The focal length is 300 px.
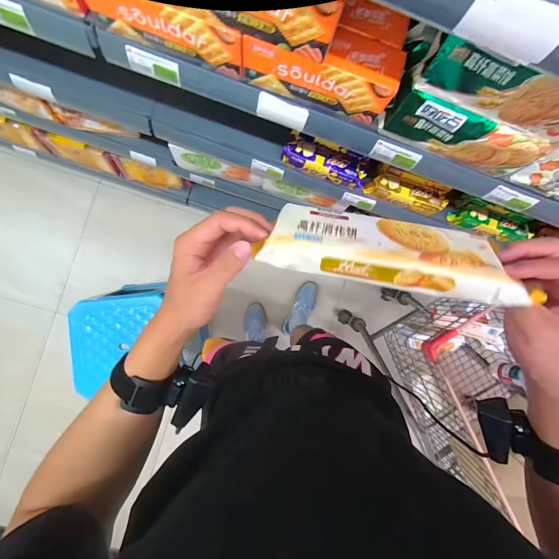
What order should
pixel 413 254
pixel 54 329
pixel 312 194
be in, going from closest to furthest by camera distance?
pixel 413 254, pixel 312 194, pixel 54 329

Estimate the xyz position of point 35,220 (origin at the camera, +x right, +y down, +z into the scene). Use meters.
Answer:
(-1.246, -0.298, 1.524)

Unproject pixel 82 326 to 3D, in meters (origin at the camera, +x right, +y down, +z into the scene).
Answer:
(-0.544, 0.129, 0.826)

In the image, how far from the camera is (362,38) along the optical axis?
0.40 m

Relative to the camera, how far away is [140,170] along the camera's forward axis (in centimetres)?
105.0

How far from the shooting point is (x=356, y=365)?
59.9cm

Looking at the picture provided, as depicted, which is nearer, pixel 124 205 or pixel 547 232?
pixel 547 232

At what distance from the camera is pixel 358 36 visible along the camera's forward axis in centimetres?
39.8

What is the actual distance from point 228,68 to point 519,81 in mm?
372

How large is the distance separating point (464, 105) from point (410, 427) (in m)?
1.04

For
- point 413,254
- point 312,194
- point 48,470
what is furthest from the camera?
point 312,194

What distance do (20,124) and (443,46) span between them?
1.19 metres

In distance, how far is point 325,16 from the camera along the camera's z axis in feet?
1.05

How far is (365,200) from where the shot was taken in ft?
2.43

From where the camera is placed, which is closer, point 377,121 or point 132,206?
point 377,121

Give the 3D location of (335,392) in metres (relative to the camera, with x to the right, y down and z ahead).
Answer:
(0.093, 0.187, 0.496)

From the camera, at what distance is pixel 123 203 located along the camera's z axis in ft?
4.30

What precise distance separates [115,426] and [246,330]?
39.31 inches

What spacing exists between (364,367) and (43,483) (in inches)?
19.90

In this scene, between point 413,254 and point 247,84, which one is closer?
point 413,254

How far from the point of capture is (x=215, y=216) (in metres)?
0.25

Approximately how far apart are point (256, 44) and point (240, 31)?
0.02m

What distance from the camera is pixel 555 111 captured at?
1.224 feet
